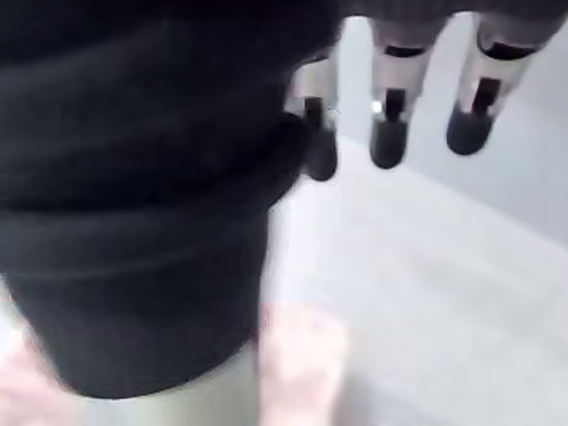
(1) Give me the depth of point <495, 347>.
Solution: Approximately 75.7 centimetres
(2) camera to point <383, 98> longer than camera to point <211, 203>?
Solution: Yes
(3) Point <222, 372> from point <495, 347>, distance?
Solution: Approximately 80.2 centimetres
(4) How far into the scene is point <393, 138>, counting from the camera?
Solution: Approximately 17.5 centimetres
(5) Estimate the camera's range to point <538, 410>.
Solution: Approximately 68.2 centimetres
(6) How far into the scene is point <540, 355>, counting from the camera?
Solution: Approximately 76.9 centimetres
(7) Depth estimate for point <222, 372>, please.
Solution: Approximately 6.6 centimetres
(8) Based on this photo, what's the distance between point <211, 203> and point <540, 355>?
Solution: Approximately 87.4 centimetres
